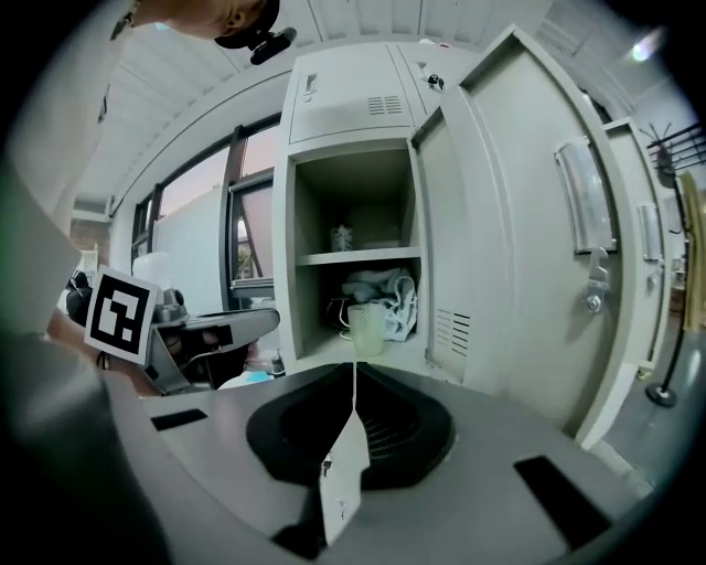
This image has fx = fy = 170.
Question: What depth does the camera see point (506, 281) at? Tell me briefly.
Answer: Point (506, 281) has a depth from the camera of 133 mm.

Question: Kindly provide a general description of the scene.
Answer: The photograph shows an indoor space with a pale metal locker standing open, its shelves holding a small patterned container, a translucent greenish cup and some bundled fabric. Windows line the wall to the left, where a square black-and-white marker is also visible. Part of a person appears at the upper left, and a grey device occupies the foreground.

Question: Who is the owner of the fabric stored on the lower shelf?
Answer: The owner of the fabric cannot be determined from the photograph.

Question: Estimate the distance between the camera and the cup at pixel (368, 327). Use a full sentence.
Answer: The scene depth at the cup at pixel (368, 327) is 331 mm.

Question: What's the additional depth of point (353, 257) compared with point (483, 219)? Use a full sentence.
Answer: Measured from the camera, point (353, 257) sits behind point (483, 219) by 184 mm.

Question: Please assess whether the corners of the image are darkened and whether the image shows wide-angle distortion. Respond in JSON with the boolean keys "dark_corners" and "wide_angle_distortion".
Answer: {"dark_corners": true, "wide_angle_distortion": true}

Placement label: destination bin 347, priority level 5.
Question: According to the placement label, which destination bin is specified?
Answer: Bin 347.

Question: Tell me how far into the scene point (353, 295) sits, measured from the camera. Tell me briefly.
Answer: Looking through the camera, point (353, 295) is about 503 mm away.

